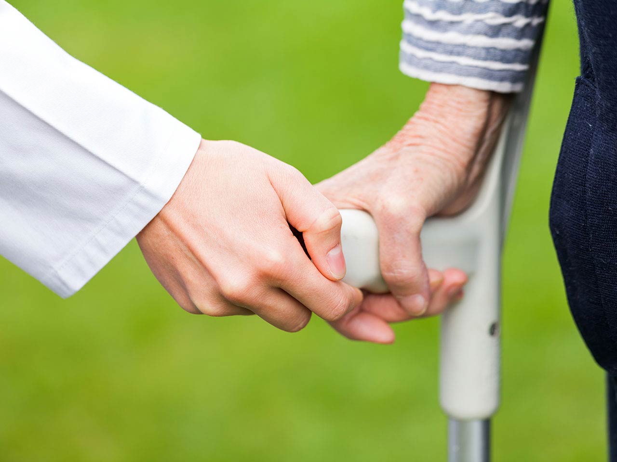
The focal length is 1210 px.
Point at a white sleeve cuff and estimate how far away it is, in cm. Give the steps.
Position in the image: (127, 215)
Edges: (58, 293), (198, 134)
Span in pixels = sqrt((198 - 58)^2 + (293 - 134)^2) = 212 px
Actual span ≈ 10.9 cm
Distance from the camera = focal length * actual span / span in pixels = 1210 * 10.9 / 212 = 62.2 cm
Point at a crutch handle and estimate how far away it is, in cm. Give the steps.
Position in the image: (478, 297)
Edges: (436, 218), (484, 417)
Span in pixels = sqrt((484 - 436)^2 + (417 - 218)^2) = 205 px
Actual span ≈ 11.9 cm
Distance from the camera = focal length * actual span / span in pixels = 1210 * 11.9 / 205 = 70.2 cm
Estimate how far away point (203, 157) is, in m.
0.617
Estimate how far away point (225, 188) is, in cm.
60.5
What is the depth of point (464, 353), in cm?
70.2
